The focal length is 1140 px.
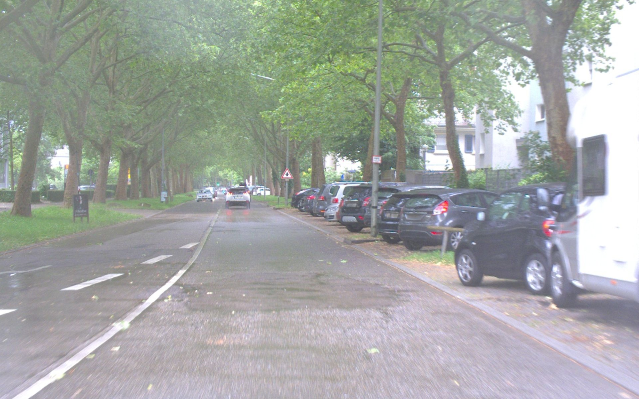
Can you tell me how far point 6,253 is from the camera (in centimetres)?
2842

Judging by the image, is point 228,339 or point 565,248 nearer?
point 228,339

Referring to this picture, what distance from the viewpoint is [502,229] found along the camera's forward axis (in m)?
17.0

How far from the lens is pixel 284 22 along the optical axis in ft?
161

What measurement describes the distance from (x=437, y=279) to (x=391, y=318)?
5547mm

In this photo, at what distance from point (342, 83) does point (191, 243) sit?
90.5 feet

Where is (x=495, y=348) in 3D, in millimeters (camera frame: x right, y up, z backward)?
(1750, -1496, -11188)

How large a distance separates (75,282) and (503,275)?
283 inches

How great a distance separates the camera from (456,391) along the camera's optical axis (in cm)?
883

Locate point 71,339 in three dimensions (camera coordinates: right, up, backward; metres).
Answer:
(-2.55, -1.49, -11.83)

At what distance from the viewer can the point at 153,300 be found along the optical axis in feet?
51.9

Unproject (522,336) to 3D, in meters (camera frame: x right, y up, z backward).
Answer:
(2.14, -1.46, -11.88)

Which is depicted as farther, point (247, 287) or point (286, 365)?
point (247, 287)

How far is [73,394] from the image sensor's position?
28.5 feet

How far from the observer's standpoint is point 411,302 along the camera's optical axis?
15542mm

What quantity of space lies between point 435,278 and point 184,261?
6.71 meters

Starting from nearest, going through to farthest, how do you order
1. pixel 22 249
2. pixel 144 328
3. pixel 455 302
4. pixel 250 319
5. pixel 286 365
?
pixel 286 365 < pixel 144 328 < pixel 250 319 < pixel 455 302 < pixel 22 249

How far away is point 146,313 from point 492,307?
443 centimetres

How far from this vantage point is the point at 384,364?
10.0 metres

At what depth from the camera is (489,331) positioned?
41.1ft

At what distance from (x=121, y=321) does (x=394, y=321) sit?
10.5 ft

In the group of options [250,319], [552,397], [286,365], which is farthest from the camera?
[250,319]

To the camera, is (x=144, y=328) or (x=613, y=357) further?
(x=144, y=328)
